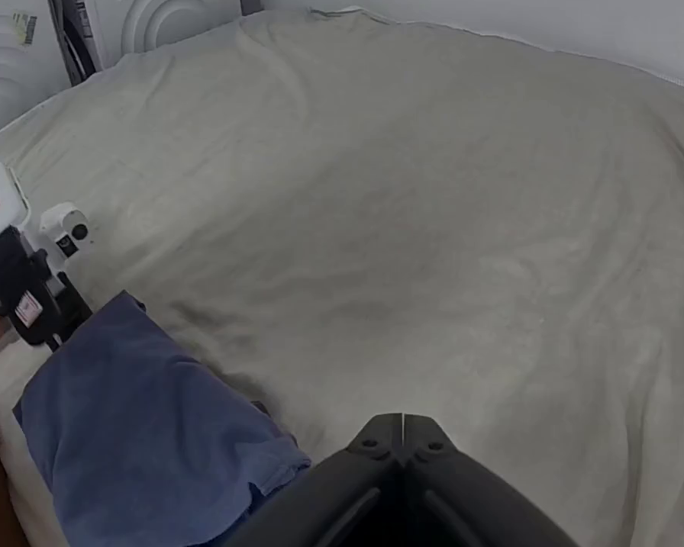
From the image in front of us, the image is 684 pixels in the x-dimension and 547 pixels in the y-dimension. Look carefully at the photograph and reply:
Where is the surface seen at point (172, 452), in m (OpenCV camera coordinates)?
(-0.102, 0.107, 0.236)

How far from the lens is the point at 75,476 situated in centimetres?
22.2

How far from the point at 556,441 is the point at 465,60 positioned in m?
0.705

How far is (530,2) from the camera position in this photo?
85.2 centimetres

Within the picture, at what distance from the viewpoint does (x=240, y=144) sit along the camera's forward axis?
0.557 meters

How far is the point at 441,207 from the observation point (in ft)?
1.367

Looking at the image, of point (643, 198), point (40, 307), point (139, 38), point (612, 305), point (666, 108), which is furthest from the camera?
point (139, 38)

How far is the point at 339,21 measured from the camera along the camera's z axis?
3.268 ft

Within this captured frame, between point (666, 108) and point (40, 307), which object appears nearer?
point (40, 307)

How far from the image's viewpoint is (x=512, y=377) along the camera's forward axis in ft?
0.920

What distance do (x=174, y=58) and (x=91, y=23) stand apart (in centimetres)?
35.6

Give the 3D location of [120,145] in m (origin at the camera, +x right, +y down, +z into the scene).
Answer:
(-0.351, -0.189, 0.609)

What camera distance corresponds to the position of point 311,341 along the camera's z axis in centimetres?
32.7

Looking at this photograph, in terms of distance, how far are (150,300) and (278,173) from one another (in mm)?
210

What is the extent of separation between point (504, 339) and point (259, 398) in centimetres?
18.2

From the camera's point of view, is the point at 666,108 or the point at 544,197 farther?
the point at 666,108

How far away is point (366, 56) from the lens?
2.532ft

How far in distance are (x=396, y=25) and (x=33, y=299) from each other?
0.990 metres

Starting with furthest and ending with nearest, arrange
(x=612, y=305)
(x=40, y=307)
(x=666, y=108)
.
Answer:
(x=666, y=108) > (x=612, y=305) > (x=40, y=307)

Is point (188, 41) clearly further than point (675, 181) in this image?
Yes

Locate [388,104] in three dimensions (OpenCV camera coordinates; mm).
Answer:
(63, -245, 596)

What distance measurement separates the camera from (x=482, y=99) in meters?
0.589

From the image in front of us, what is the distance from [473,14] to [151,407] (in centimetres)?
114.9
